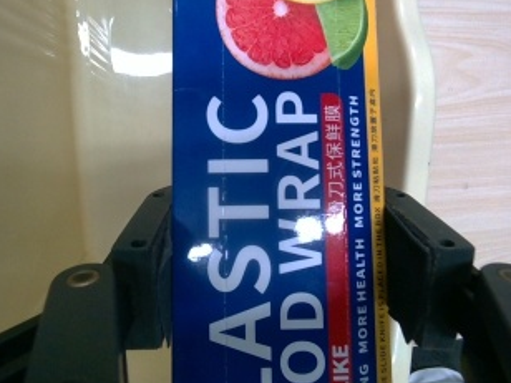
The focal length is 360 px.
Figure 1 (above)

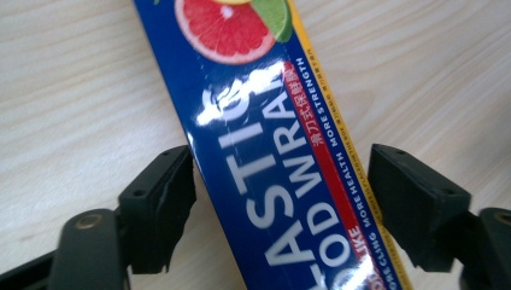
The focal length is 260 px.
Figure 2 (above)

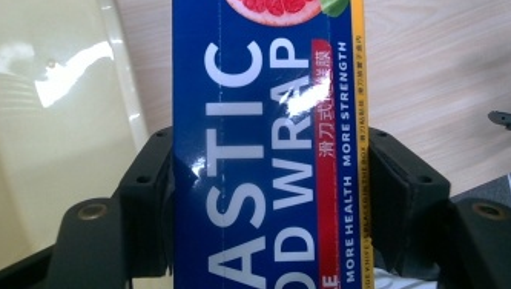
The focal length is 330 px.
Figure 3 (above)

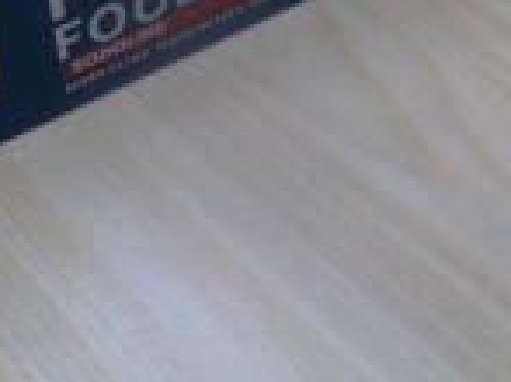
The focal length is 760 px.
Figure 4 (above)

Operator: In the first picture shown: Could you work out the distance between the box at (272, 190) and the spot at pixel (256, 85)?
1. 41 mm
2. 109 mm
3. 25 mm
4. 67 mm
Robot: 3
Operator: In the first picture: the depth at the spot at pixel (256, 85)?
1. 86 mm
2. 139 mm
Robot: 1
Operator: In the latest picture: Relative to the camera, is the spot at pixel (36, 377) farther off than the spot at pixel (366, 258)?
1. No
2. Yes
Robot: 1
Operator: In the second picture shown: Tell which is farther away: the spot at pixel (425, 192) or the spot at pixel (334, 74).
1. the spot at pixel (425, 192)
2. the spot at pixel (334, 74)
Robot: 2
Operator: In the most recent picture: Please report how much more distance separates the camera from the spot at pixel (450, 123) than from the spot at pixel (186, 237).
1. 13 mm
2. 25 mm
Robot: 2
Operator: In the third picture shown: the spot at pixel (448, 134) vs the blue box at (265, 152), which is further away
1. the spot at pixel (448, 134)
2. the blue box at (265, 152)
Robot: 1
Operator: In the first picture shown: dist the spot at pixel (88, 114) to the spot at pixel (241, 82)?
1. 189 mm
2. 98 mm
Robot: 1
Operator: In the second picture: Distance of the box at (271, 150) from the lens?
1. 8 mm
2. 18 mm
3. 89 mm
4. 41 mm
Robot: 3
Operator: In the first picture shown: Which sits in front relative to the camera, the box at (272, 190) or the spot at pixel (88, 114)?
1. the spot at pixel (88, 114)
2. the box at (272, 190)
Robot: 2
